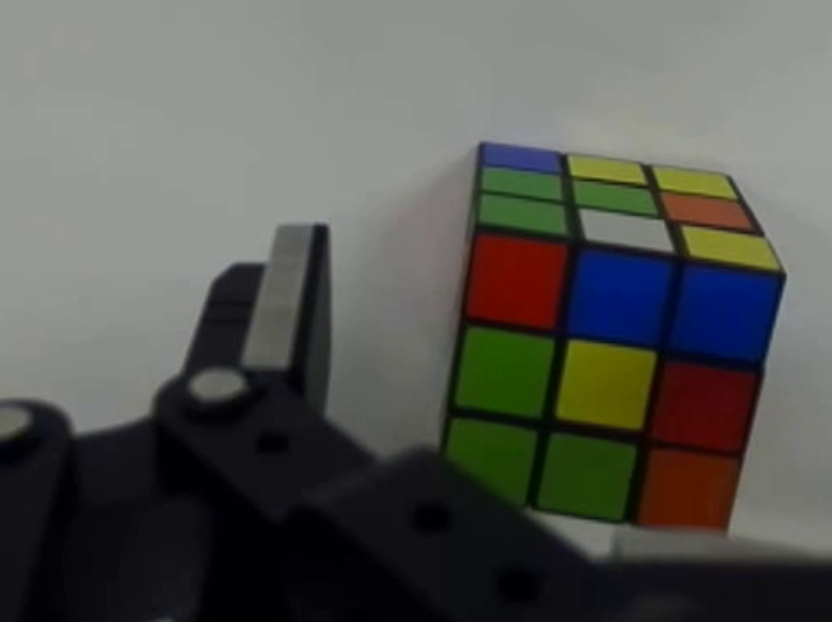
- Suppose I mirror this picture across its horizontal axis. Would the cube @ x=627, y=272 then appear on the left or right?
(A) left
(B) right
- (B)
- A curtain is lowered over the photo from its top edge. Which of the cube @ x=627, y=272 or the green block @ x=588, y=464 gets covered first?
(A) the green block
(B) the cube
- (B)
- Of the two upright gridlines in a rule-of-thirds overlay, which one, right or left, is closer to the cube @ x=627, y=272?
(A) right
(B) left
- (A)
